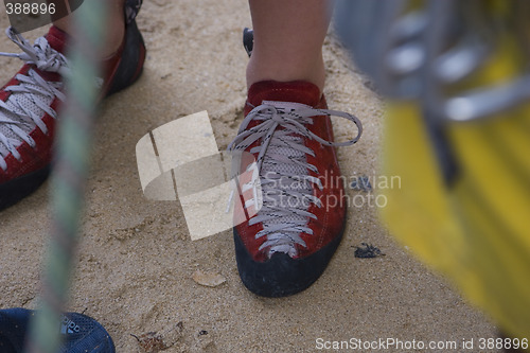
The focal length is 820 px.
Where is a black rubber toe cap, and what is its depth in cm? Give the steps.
Position in the image: (281, 269)
Opposite edges: (240, 274), (327, 265)
Span in the image = √((327 − 240)² + (274 − 265)²) = 87 px
Physical span ≈ 8.0 cm
Depth = focal length × physical span / span in the image = 820 × 8.0 / 87 = 75.4 cm
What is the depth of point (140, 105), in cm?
95.8
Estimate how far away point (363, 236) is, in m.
0.820
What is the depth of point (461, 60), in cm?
46.1
